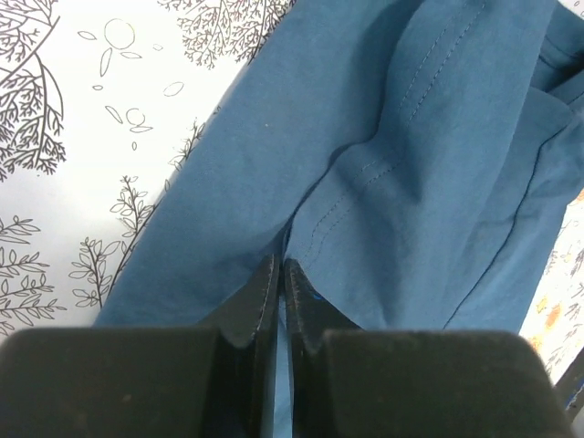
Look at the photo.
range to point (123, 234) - 5.2 inches
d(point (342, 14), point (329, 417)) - 6.0 inches
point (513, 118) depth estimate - 5.7 inches
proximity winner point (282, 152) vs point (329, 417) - point (329, 417)
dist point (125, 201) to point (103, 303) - 1.6 inches
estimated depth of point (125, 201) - 5.0 inches
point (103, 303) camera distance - 5.3 inches
